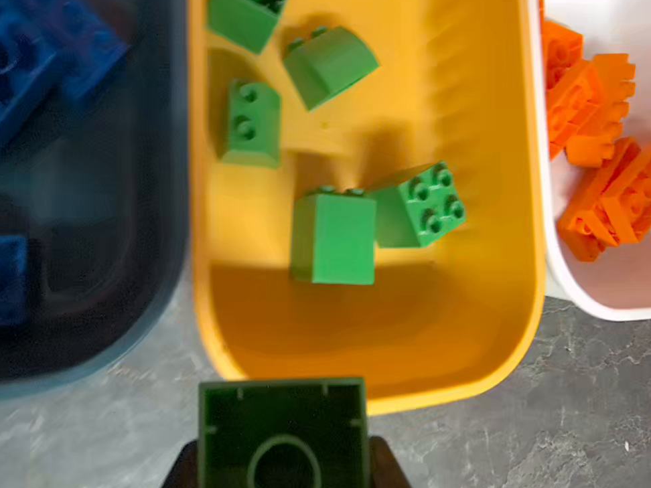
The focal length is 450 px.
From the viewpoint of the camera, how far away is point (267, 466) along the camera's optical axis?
3.34 inches

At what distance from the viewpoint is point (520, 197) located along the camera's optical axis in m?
0.228

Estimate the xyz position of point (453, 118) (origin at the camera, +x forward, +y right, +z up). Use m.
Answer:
(0.262, 0.072, 0.067)

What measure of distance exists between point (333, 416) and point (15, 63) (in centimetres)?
16.2

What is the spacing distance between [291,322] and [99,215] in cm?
10.6

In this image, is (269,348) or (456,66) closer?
(269,348)

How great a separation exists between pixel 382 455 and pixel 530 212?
6.57 inches

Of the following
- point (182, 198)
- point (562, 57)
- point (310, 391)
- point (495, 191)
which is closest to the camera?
point (310, 391)

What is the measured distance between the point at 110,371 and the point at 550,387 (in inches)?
10.63

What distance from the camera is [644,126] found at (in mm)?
335

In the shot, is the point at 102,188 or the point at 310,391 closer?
the point at 310,391

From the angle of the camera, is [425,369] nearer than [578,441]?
Yes

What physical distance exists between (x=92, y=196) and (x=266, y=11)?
11.0 cm

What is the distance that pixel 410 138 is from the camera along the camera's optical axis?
270mm

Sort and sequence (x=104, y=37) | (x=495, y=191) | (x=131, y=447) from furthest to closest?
(x=495, y=191) > (x=131, y=447) > (x=104, y=37)

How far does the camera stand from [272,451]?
0.277 ft

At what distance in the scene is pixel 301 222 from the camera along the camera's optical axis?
8.81 inches

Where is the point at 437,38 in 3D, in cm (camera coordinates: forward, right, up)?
(26.8, 6.5, 11.4)

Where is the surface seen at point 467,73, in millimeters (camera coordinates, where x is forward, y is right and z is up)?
(252, 77, 88)

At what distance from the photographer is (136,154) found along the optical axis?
7.93 inches

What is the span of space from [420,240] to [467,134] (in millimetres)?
69

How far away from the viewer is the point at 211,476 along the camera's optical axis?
8.1 cm

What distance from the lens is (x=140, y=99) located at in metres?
0.201
